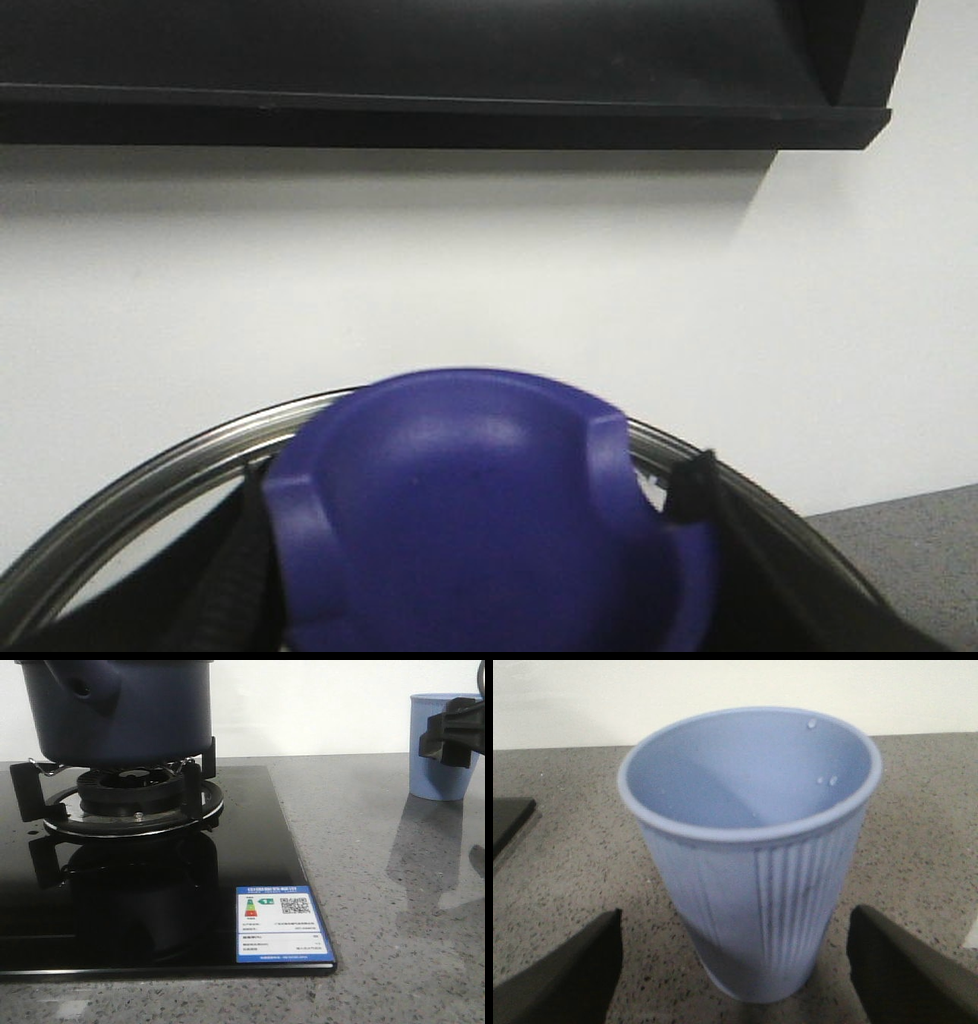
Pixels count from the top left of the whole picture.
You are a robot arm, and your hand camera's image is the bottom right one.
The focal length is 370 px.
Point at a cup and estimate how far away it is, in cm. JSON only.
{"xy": [751, 849], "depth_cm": 9.7}
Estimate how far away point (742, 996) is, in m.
0.17
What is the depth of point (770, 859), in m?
0.10
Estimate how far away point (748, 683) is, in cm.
35.0
